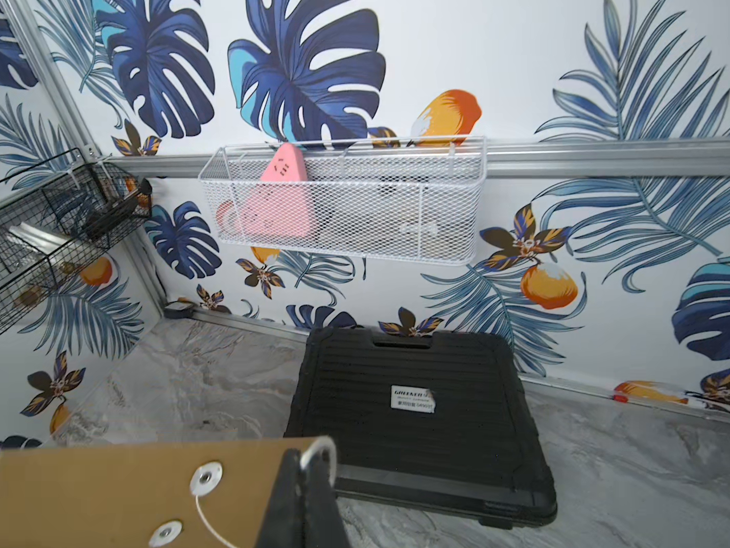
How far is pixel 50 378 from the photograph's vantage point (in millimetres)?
633

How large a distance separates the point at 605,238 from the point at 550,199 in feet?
0.310

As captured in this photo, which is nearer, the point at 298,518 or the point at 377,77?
the point at 298,518

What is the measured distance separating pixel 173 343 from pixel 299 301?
13.37 inches

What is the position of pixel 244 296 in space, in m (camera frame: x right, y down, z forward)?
(-0.309, 0.054, 0.830)

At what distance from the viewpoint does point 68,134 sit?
0.617m

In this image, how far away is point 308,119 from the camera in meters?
0.529

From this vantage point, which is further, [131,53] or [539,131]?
[131,53]

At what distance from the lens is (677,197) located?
503 mm

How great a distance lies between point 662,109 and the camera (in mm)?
451

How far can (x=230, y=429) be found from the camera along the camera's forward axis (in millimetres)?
617

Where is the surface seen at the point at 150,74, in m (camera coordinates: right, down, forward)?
(-0.371, -0.323, 0.536)

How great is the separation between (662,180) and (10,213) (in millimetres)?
988

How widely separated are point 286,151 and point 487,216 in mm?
320

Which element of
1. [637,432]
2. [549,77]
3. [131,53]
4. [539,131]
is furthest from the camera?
[637,432]

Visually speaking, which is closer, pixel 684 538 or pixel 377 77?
pixel 377 77

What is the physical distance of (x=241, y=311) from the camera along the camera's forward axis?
866 millimetres

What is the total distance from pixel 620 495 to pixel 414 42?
64.6cm

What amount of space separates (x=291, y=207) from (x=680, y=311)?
23.03 inches

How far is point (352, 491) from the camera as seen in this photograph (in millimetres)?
504

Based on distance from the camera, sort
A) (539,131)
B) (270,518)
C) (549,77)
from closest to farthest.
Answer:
(270,518)
(549,77)
(539,131)

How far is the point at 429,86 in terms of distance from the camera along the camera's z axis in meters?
0.475

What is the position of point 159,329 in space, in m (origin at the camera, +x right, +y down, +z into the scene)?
(-0.549, 0.139, 0.831)
